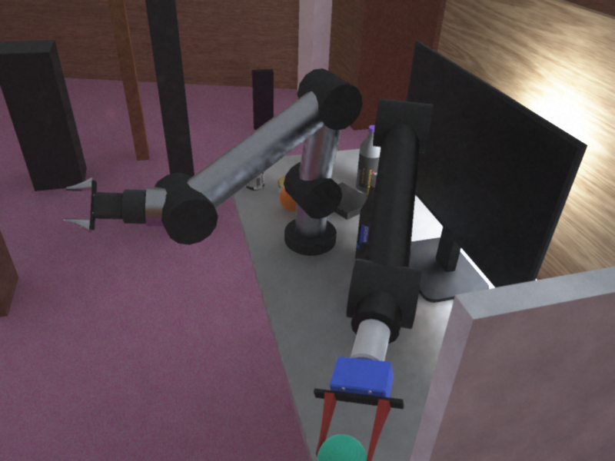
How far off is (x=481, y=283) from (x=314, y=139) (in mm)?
518

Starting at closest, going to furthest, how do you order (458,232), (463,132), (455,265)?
(463,132) < (458,232) < (455,265)

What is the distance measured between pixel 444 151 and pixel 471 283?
1.041ft

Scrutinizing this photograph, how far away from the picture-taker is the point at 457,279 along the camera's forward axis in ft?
3.948

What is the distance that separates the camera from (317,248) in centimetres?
125.9

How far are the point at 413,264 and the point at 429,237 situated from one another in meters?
0.145

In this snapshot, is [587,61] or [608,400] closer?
[608,400]

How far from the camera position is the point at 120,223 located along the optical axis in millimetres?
2789

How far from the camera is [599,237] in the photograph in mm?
1110

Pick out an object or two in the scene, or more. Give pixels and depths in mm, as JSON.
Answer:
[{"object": "bottle", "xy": [367, 161], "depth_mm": 1476}, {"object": "monitor", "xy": [485, 180], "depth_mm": 1001}]

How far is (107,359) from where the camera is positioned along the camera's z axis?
2023mm

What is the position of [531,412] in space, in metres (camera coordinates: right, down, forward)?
(0.157, 0.128, 0.355)

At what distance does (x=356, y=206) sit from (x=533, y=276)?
608 mm

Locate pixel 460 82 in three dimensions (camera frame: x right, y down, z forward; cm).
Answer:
(31.5, -30.4, 103.8)

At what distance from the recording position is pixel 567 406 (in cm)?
36.6

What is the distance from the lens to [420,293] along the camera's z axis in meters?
1.169

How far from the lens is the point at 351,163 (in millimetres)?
1687

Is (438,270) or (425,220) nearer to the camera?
(438,270)
